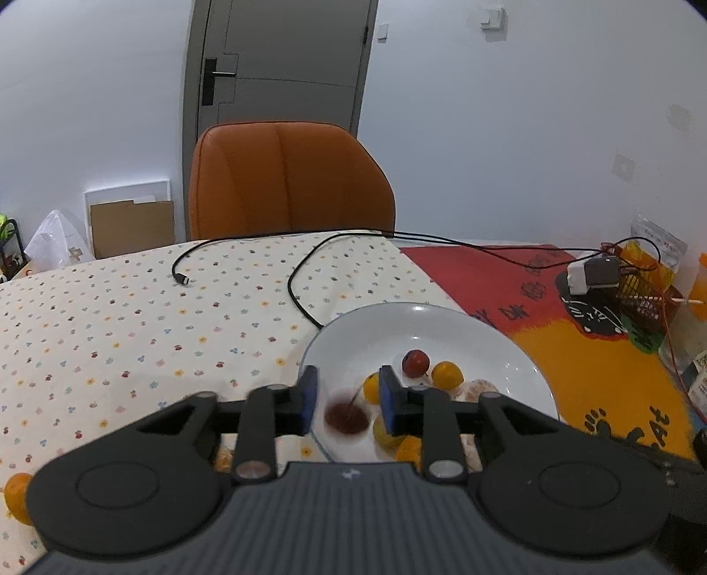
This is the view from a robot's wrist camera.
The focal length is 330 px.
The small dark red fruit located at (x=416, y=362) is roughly 2 centimeters across.
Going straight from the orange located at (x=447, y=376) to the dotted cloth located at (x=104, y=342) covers 31 centimeters.
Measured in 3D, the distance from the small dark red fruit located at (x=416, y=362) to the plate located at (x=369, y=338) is 4 centimeters.
